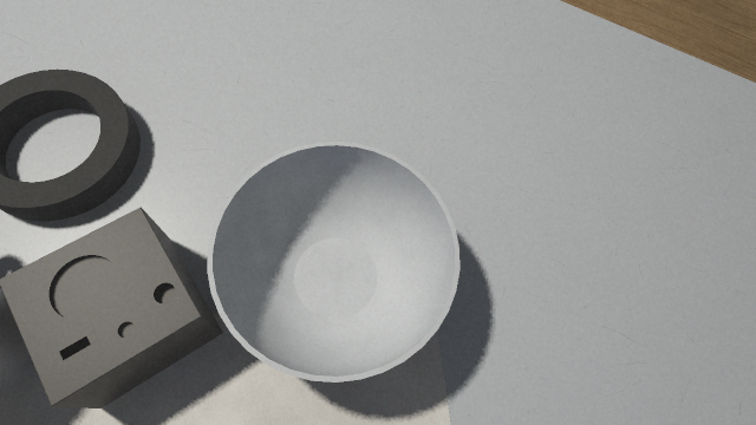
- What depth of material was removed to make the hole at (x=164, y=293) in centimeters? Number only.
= 0.6
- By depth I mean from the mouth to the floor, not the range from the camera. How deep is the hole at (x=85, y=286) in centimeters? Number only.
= 0.3
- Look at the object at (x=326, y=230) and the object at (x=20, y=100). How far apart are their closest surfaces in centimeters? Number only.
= 10.4
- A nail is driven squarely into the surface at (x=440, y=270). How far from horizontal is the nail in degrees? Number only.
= 19
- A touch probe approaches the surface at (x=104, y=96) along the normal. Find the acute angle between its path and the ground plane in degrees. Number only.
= 90
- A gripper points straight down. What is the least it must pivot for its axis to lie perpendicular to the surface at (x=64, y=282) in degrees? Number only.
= 1
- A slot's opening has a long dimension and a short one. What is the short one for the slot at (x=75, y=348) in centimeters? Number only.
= 0.6
